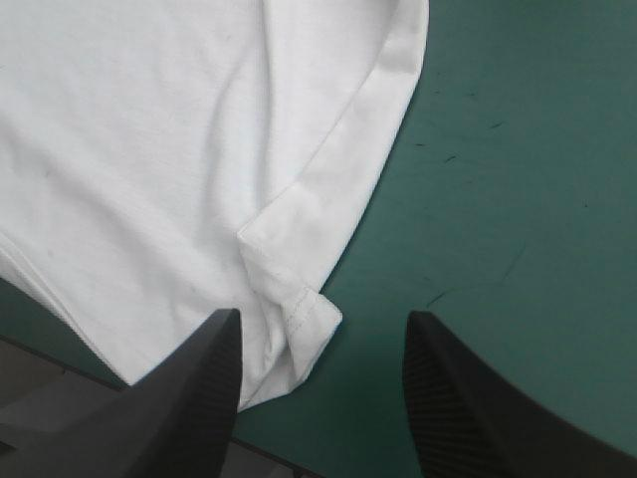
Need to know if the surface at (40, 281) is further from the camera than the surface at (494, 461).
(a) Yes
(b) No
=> a
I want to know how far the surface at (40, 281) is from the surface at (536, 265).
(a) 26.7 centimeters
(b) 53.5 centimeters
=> a
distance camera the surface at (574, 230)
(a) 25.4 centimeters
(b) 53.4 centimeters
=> a
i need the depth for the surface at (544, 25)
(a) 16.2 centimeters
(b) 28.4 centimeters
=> b
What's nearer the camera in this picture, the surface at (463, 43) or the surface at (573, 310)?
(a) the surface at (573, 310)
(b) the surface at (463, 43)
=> a
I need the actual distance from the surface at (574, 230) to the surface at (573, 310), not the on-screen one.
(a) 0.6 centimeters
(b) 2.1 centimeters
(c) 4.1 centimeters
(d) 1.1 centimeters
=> c
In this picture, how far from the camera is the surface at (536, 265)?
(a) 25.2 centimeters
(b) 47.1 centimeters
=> a
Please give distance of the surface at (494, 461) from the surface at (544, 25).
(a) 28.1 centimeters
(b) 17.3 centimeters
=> a
